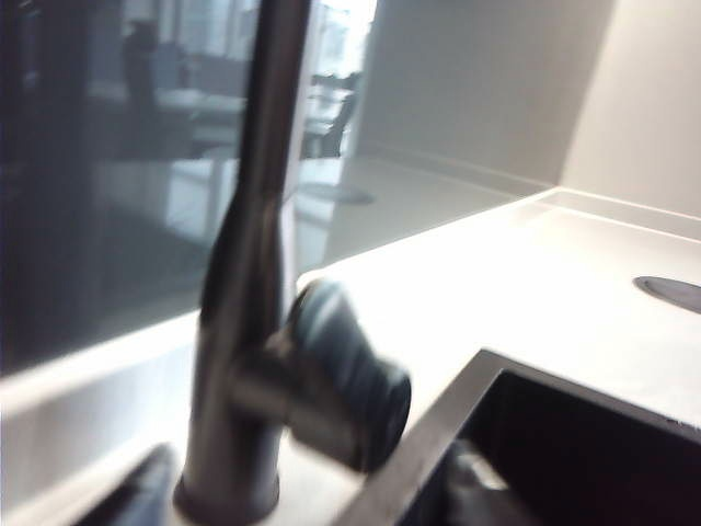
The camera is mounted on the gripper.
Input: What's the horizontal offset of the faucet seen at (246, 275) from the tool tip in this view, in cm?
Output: left 3.5 cm
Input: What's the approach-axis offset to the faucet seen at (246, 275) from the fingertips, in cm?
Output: 9.8 cm
